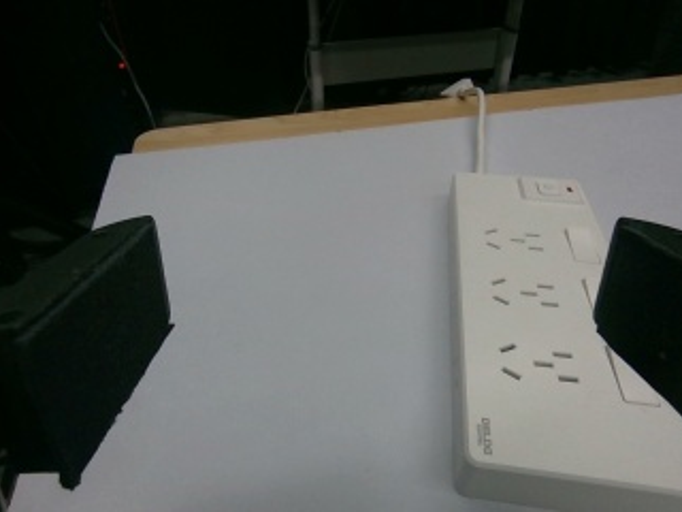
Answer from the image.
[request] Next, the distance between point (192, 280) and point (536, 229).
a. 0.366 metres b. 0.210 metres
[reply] b. 0.210 metres
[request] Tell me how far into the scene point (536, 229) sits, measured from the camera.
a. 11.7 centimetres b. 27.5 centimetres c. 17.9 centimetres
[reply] b. 27.5 centimetres
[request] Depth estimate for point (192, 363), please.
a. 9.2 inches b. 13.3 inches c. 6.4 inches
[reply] a. 9.2 inches
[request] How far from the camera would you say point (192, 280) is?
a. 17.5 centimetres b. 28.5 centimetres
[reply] b. 28.5 centimetres
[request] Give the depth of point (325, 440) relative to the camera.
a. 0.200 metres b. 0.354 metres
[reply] a. 0.200 metres
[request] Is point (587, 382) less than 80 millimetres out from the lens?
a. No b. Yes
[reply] a. No
